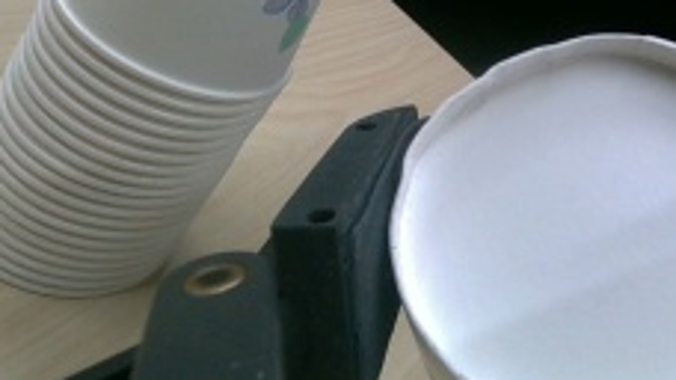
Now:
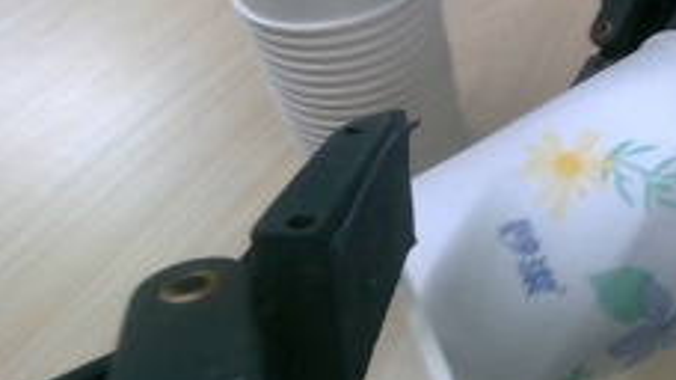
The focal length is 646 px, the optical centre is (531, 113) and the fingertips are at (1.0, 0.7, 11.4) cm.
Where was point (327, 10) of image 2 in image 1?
[160, 61]
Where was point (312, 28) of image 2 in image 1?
[130, 66]
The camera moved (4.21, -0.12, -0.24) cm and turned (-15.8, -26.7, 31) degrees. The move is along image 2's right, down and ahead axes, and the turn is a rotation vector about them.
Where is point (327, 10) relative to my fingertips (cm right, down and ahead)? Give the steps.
In image 1: (160, 61)
Lens distortion: small
Without the rotation = (160, 61) rotated by (15.8, 26.7, -31) degrees = (458, 5)
Disparity in x = 458 - 327 = 131 px
Pixels from centre = 458 - 531 = -73 px
Depth = (focal length · move right - pixels from centre · move ahead) / disparity = (646 · 4.21 - (-73) · (-0.24)) / 131 = (2719.66 - 17.52) / 131 = 2702.14 / 131 = 20.6 cm
Right of the camera = (x - centre x) · depth / focal length = (327 - 531) · 20.6 / 646 = -6.5 cm
Down from the camera = (y - centre y) · depth / focal length = (10 - 113) · 20.6 / 646 = -3.3 cm
Offset = (right, down, depth) - fingertips = (-6.5, -3.3, 20.6) - (1.0, 0.7, 11.4) = (-7.5, -4.0, 9.2) cm
Between the fingers? no
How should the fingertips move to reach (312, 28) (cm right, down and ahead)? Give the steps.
In image 1: (130, 66)
Lens distortion: small
Without the rotation = (130, 66) rotated by (15.8, 26.7, -31) degrees = (442, 22)
Disparity in x = 442 - 312 = 130 px
Pixels from centre = 442 - 531 = -89 px
Depth = (focal length · move right - pixels from centre · move ahead) / disparity = (646 · 4.21 - (-89) · (-0.24)) / 130 = (2719.66 - 21.36) / 130 = 2698.3 / 130 = 20.8 cm
Right of the camera = (x - centre x) · depth / focal length = (312 - 531) · 20.8 / 646 = -7.1 cm
Down from the camera = (y - centre y) · depth / focal length = (28 - 113) · 20.8 / 646 = -2.7 cm
Offset = (right, down, depth) - fingertips = (-7.1, -2.7, 20.8) - (1.0, 0.7, 11.4) = (-8.1, -3.4, 9.4) cm
Between the fingers? no
